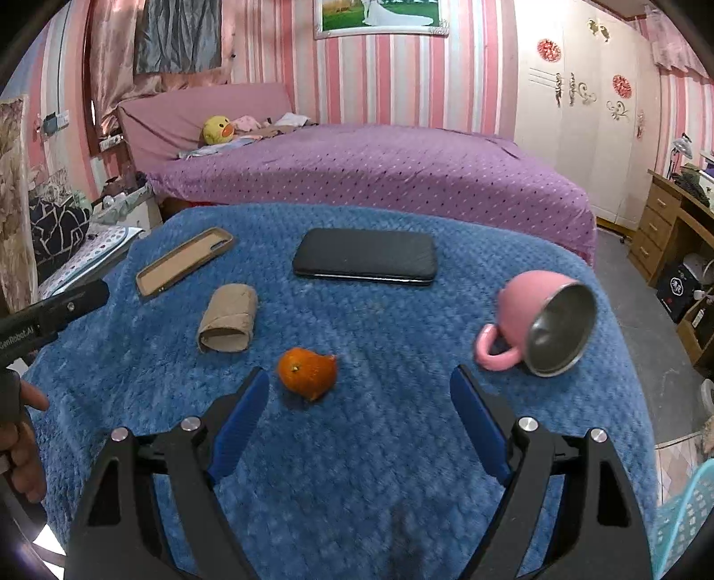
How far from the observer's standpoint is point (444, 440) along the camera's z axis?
0.153m

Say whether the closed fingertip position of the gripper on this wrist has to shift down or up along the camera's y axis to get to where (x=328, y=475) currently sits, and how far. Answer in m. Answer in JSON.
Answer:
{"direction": "down", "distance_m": 0.073}

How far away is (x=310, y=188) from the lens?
93.3cm

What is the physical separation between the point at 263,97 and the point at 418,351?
2.834 meters

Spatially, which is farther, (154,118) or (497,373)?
(154,118)

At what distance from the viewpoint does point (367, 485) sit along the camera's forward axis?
134mm

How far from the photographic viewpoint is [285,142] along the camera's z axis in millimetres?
1319

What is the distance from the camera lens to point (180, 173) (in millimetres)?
1072

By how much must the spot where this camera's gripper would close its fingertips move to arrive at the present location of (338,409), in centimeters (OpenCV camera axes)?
(-1.4, 4.2, 4.6)

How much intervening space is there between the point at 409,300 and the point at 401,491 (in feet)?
0.559

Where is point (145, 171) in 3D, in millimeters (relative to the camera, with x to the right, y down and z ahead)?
(-1227, -706, 1119)

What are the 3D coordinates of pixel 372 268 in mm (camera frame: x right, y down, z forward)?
(15, -25, 280)

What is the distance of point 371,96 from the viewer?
7.328 ft

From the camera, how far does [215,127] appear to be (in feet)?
4.718

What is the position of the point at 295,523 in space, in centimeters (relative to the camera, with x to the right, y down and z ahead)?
(-3.6, 13.1, 11.3)

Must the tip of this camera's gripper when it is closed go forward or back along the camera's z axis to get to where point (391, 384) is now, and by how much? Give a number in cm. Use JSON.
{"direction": "forward", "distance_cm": 6.1}

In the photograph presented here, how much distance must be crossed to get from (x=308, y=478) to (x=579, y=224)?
3.328 feet

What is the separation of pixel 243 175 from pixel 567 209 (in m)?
1.206

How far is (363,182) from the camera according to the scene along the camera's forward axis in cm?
87.1

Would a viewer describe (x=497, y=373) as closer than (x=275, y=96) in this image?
Yes

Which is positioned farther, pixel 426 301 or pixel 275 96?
pixel 275 96

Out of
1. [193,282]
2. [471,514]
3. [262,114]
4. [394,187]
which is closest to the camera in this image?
[471,514]

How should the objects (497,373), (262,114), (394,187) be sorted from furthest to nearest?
(262,114) > (394,187) > (497,373)

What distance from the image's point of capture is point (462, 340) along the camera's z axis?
8.62 inches

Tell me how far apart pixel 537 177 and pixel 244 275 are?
97.2 centimetres

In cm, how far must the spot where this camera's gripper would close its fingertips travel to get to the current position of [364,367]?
7.7

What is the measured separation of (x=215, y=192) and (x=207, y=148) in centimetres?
65.3
